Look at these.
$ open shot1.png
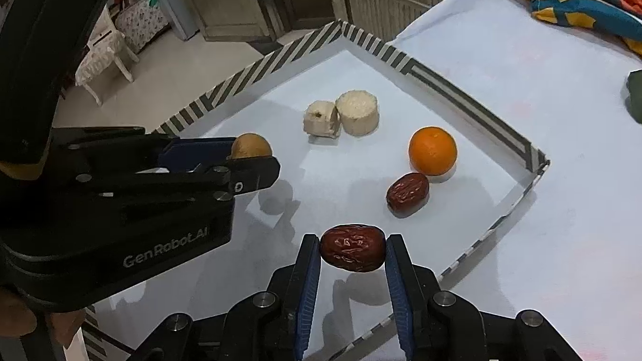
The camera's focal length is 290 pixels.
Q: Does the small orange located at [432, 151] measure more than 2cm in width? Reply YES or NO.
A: YES
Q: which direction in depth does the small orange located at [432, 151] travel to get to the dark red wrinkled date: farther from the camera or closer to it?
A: closer
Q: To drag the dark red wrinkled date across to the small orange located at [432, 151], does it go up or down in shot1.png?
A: up
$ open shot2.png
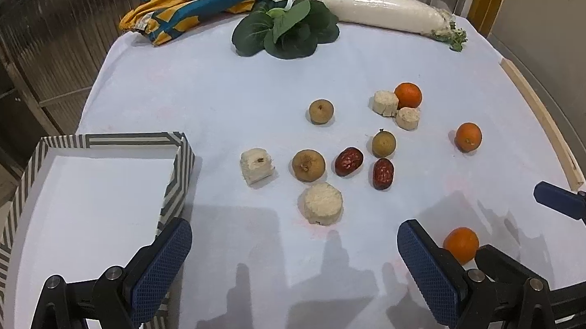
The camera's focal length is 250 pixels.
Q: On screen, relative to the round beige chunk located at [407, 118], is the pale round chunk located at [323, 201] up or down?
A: down
